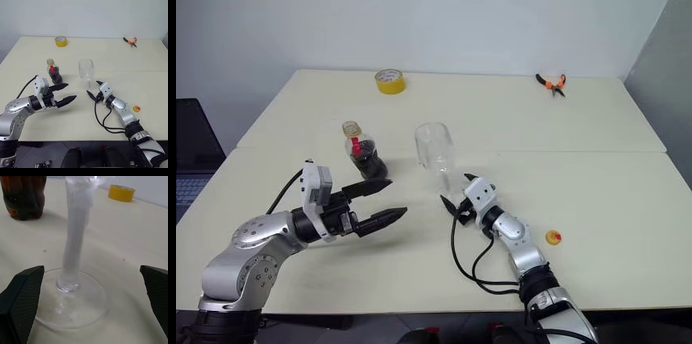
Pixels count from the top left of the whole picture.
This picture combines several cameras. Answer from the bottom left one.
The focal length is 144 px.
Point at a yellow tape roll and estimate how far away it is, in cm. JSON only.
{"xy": [121, 192], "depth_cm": 46.7}
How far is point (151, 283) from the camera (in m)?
0.09
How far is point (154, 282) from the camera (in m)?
0.09
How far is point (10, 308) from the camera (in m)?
0.06
